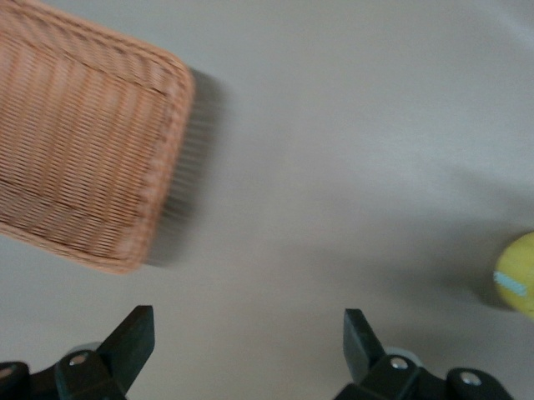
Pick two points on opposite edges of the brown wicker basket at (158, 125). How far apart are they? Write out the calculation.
True size ≈ 24.3 cm
Edges: (39, 245), (103, 28)
Size in pixels = sqrt((103 - 39)^2 + (245 - 28)^2) = 226 px
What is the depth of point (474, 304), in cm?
41.6
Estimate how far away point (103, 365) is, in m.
0.102
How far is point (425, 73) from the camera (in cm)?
37.5
